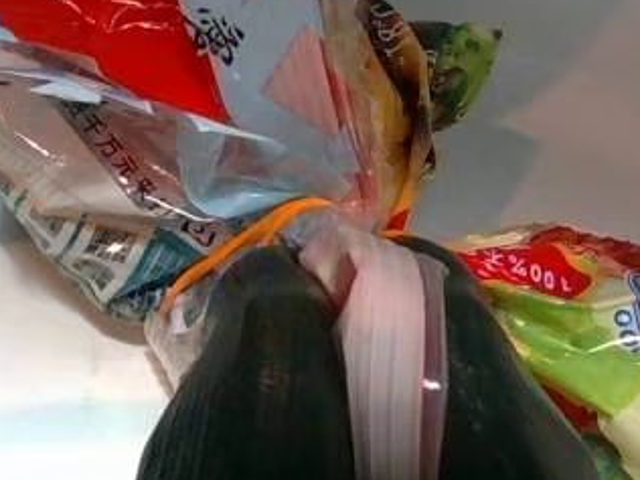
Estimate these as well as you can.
> am i right that the point at (568,385) is further from camera than the point at (541,140)
Write 1 for yes and 0 for no.
0
> So how far away from us is the point at (262,237) in this picture?
The camera is separated from the point at (262,237) by 4 inches.
> Find which of the point at (458,466) and the point at (140,314) lies farther from the camera.
From the camera's viewpoint, the farther of the point at (458,466) and the point at (140,314) is the point at (140,314).
> Work out how far the point at (187,393) is from the camera's viewpoint.
The point at (187,393) appears at a camera distance of 3 inches.
